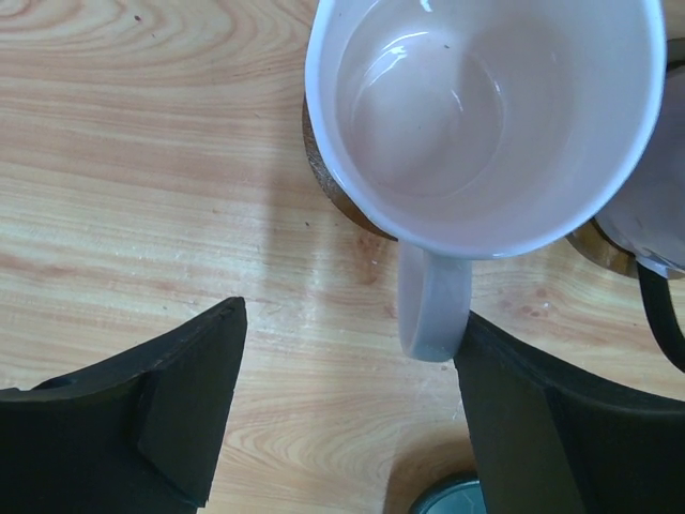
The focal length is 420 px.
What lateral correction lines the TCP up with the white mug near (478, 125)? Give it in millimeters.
Laterally, the white mug near (478, 125) lies away from the gripper tips by 57 millimeters to the right.
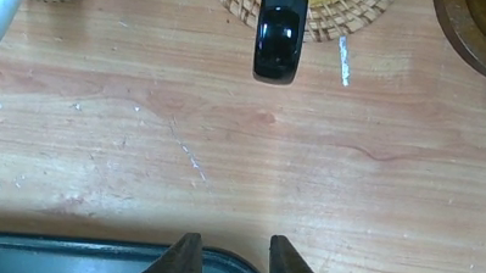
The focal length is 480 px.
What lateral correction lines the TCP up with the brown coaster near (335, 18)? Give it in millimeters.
Laterally, the brown coaster near (335, 18) lies away from the gripper tips by 44 millimeters to the right.
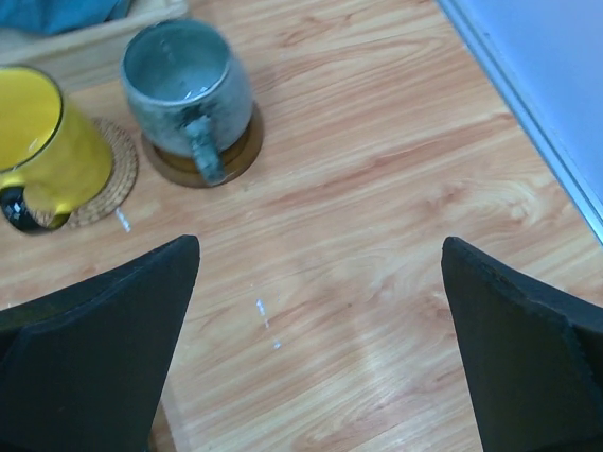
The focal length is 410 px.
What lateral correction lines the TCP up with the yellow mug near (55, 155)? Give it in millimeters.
Laterally, the yellow mug near (55, 155) lies away from the gripper tips by 188 millimeters to the left.
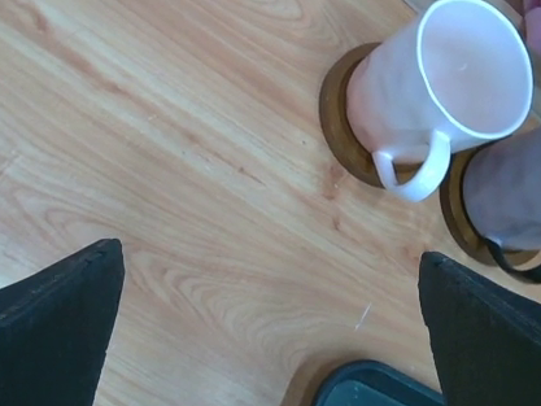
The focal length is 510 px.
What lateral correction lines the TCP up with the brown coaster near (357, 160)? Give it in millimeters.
Laterally, the brown coaster near (357, 160) lies away from the gripper tips by 57 millimeters to the right.
